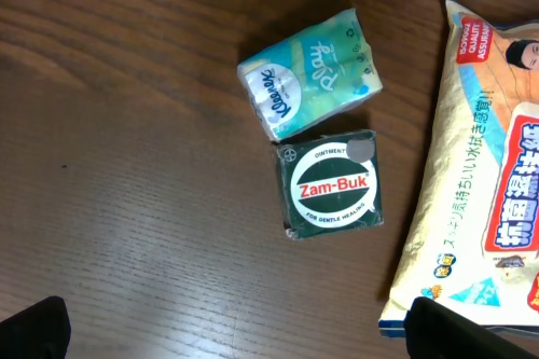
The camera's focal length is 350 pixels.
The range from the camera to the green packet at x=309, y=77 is 20.3 centimetres.
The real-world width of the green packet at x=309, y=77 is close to 5.1 centimetres.
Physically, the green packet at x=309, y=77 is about 7.6 centimetres in length.
